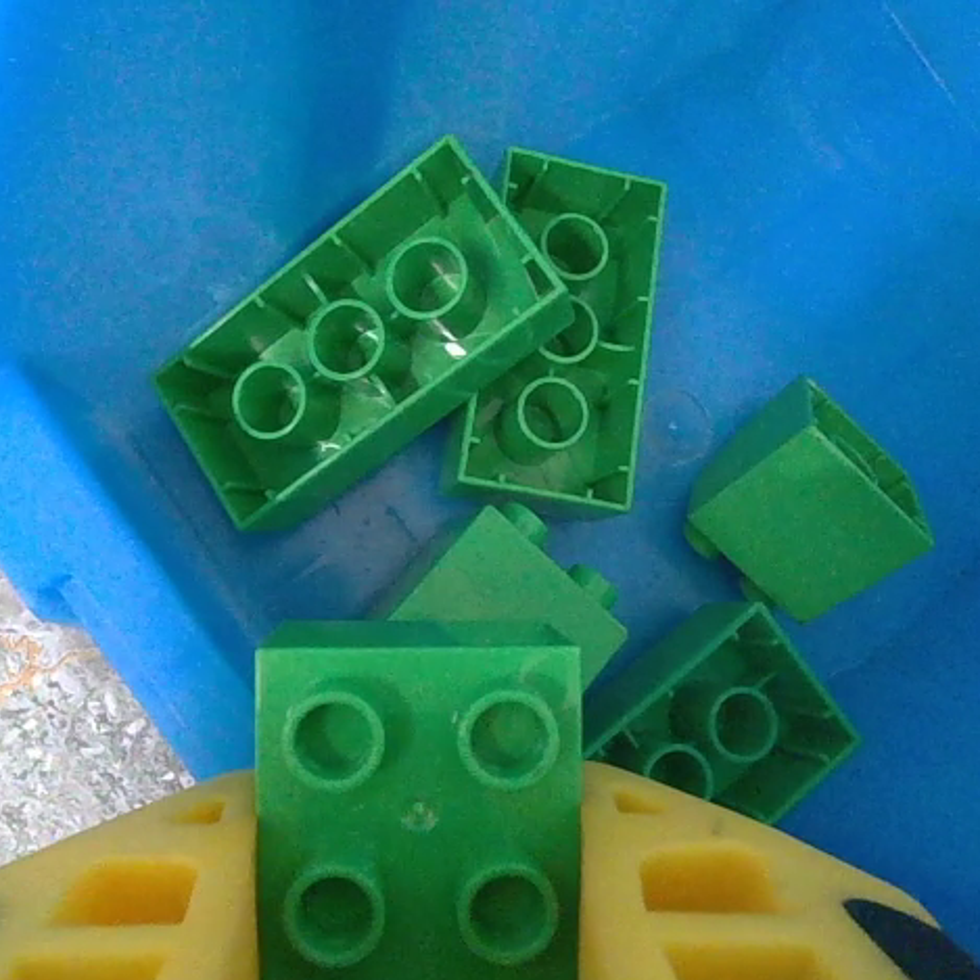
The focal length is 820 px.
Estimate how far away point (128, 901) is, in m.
0.068
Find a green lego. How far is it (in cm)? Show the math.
Location: (416, 742)
Opposite edges: (258, 811), (579, 811)
Size in pixels = 579 - 258 = 321 px
True size ≈ 3.0 cm
Distance = focal length * true size / size in pixels = 820 * 3.0 / 321 = 7.7 cm
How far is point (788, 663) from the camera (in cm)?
14.6
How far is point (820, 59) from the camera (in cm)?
18.8
